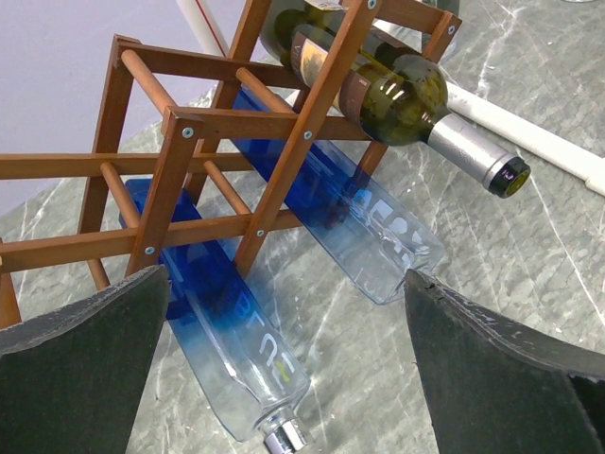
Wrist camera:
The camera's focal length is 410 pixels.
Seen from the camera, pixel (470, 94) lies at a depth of 18 in.
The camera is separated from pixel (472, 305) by 4 in.
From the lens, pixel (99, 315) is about 4 in away.
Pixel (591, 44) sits 19 in from the camera.
